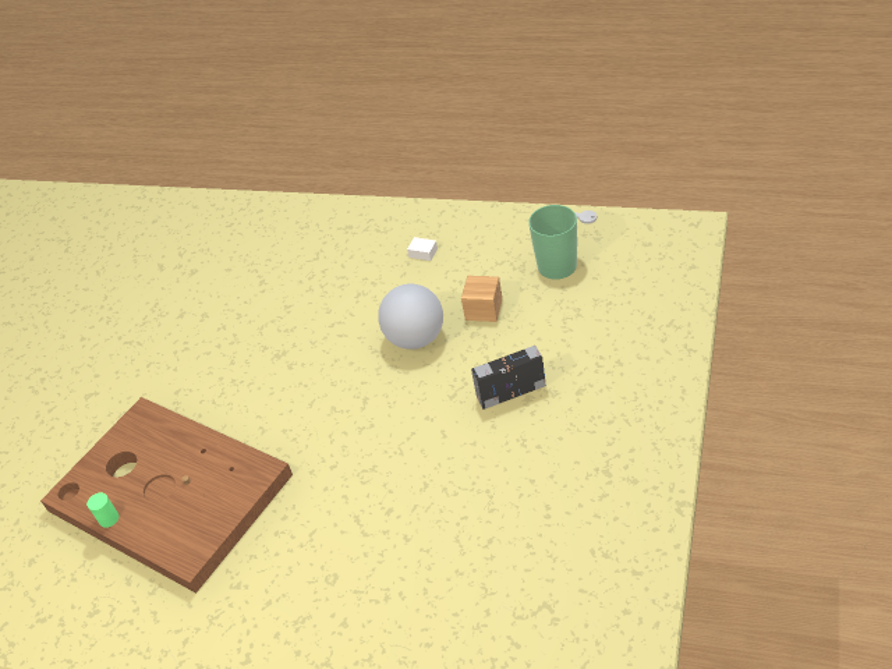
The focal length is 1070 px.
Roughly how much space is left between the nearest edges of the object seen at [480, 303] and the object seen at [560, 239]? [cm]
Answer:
6 centimeters
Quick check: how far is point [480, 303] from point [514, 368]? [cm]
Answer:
12 centimeters
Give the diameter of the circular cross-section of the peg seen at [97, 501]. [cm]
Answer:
2 centimeters
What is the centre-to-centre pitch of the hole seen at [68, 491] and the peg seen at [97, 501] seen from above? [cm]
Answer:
7 centimeters
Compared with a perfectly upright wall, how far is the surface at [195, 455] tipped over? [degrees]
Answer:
88°
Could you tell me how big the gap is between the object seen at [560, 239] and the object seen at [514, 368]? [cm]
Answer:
14 centimeters
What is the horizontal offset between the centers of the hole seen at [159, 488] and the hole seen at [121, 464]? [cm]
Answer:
6 centimeters
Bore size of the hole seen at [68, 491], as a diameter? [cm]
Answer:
2 centimeters
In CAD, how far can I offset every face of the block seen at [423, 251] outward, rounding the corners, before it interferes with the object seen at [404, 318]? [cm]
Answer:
10 centimeters
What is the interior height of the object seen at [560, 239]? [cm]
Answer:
6 centimeters
